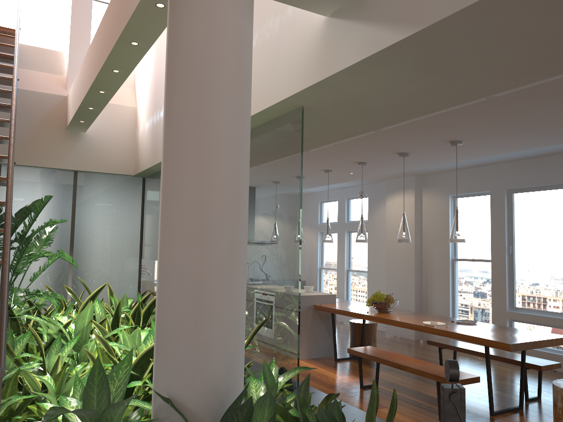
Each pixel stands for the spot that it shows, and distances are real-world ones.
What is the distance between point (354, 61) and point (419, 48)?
0.97ft

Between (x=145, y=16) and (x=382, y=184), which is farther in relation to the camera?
(x=382, y=184)

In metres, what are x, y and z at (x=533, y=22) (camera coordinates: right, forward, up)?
(0.90, 1.75, 0.68)

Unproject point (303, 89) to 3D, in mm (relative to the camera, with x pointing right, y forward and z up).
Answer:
(116, 2531, 632)

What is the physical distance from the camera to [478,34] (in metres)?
1.85

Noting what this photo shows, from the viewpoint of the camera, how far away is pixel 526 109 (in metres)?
3.66

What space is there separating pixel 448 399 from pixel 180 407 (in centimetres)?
130

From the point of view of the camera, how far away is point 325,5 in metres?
2.28

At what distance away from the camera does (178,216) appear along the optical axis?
5.52 ft

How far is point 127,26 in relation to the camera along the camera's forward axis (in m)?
2.83

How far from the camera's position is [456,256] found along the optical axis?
7599 millimetres

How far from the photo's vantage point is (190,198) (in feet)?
5.49

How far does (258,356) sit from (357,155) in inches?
122

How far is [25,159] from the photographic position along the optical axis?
5210mm

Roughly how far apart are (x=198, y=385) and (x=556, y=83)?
9.43 feet

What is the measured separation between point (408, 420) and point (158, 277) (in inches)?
129

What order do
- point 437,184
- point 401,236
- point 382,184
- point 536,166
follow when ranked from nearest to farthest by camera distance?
point 401,236 < point 536,166 < point 437,184 < point 382,184

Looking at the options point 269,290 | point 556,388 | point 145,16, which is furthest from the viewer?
point 556,388

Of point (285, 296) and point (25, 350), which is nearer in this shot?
point (285, 296)

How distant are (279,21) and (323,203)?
8.09m

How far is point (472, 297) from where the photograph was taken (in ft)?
23.8

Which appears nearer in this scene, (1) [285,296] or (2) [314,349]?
(1) [285,296]

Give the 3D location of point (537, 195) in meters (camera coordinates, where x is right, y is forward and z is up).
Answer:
(3.40, 6.47, 0.21)
